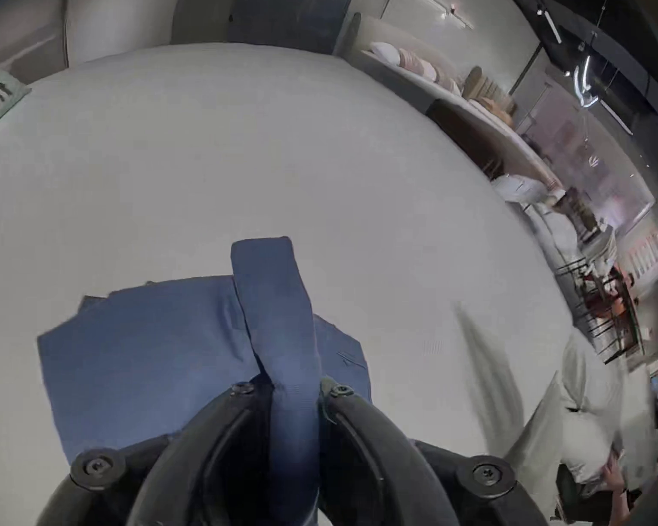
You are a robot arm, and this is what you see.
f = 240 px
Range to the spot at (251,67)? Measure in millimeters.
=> 521 mm.
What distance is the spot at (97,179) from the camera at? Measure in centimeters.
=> 18.5 cm.
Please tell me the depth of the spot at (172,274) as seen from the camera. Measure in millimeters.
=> 168 mm.
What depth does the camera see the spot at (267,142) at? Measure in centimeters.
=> 30.9 cm.
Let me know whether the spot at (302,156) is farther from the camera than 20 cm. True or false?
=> True.
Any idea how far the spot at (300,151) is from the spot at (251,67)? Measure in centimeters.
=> 47.5 cm.
